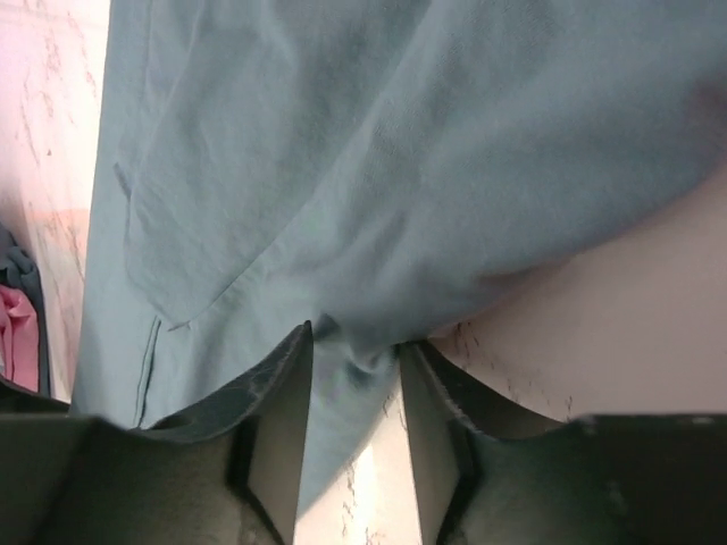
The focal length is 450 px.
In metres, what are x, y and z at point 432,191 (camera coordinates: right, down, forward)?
(0.018, -0.021, 0.116)

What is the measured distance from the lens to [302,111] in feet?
0.48

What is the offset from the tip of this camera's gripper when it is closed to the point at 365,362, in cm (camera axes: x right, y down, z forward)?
(0.3, 1.0, 0.4)

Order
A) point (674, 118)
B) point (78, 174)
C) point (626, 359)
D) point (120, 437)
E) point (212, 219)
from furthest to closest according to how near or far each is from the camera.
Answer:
1. point (78, 174)
2. point (212, 219)
3. point (626, 359)
4. point (674, 118)
5. point (120, 437)

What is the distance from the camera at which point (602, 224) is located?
98 mm

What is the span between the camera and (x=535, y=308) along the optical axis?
12.2 centimetres

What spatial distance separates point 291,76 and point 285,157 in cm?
2.7

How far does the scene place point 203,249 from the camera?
203 millimetres

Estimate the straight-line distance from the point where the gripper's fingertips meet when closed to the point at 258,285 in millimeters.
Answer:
59

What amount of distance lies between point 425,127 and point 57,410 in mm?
526

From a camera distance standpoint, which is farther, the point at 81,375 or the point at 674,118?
the point at 81,375

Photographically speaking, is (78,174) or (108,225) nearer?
(108,225)

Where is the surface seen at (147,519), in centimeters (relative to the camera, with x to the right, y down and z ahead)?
(-2.1, 2.4, 4.3)

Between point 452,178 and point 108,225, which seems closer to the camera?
point 452,178

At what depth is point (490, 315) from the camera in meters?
0.13

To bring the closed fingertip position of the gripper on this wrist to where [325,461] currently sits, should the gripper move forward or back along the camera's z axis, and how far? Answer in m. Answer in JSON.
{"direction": "forward", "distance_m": 0.040}

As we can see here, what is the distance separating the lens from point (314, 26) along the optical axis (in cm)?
13.6

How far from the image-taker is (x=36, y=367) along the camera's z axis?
0.53 metres

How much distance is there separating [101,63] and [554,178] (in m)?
0.31

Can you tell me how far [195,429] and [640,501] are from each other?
0.06m

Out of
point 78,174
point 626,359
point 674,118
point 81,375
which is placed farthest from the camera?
point 81,375

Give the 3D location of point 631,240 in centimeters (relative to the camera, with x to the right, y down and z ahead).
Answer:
(6.4, -0.8, 10.4)

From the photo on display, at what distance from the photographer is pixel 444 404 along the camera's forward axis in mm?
82

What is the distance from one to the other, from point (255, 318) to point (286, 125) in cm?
8.6

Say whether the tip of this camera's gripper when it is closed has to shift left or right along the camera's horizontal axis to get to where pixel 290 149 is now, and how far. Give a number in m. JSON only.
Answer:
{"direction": "left", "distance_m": 0.023}

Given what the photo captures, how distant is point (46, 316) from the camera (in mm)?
505

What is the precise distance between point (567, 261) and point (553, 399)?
3.9cm
